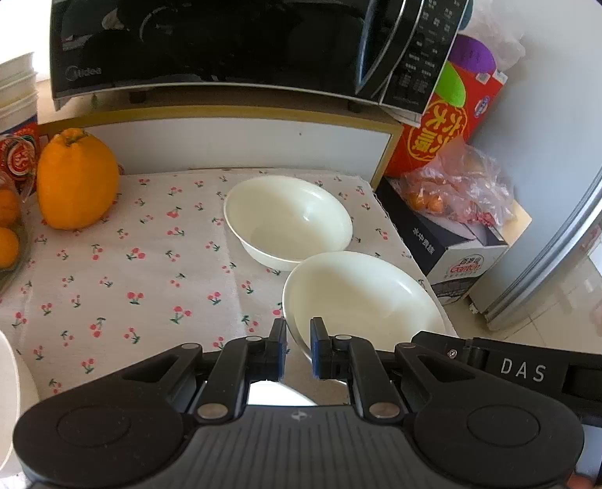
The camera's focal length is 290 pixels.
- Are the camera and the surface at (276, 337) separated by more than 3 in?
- Yep
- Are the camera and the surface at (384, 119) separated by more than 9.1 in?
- Yep
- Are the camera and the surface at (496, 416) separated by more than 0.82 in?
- Yep
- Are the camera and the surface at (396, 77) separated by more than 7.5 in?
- Yep
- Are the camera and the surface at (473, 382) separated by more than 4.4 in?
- Nope
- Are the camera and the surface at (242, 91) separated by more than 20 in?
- Nope
